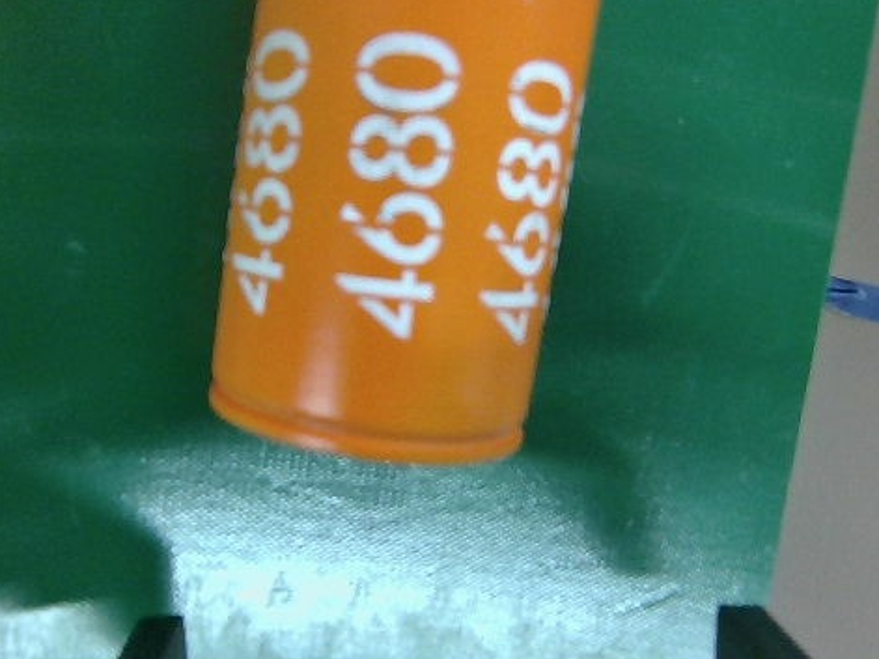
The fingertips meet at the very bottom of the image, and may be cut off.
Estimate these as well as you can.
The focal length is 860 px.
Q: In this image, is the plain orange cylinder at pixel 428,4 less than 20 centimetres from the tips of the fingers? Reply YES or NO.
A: YES
